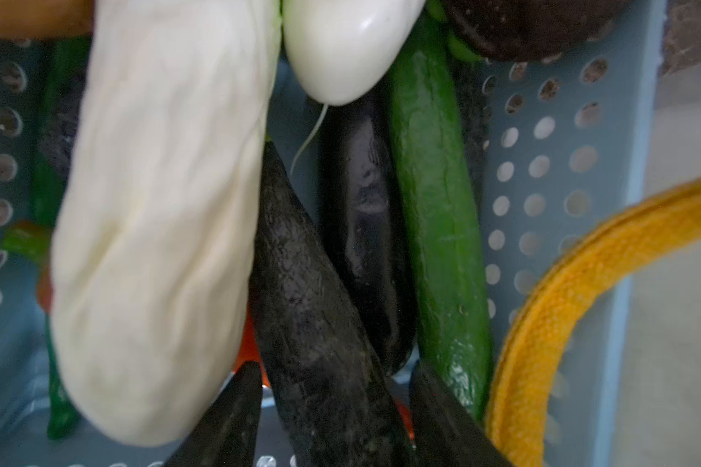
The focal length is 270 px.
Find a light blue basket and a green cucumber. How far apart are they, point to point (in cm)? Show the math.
Light blue basket: pixel (609, 140), depth ≈ 8.9 cm
Green cucumber: pixel (439, 208), depth ≈ 10.3 cm
Difference across the image ≈ 5.4 cm
Depth difference = 10.3 - 8.9 = 1.4 cm
Total distance = √(difference across the image² + depth difference²) = √(5.4² + 1.4²) = 5.6 cm
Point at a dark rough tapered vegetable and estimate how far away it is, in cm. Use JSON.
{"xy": [333, 399], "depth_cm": 7.6}
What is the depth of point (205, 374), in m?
0.06
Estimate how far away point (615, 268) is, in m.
0.08
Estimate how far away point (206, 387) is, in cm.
6.4
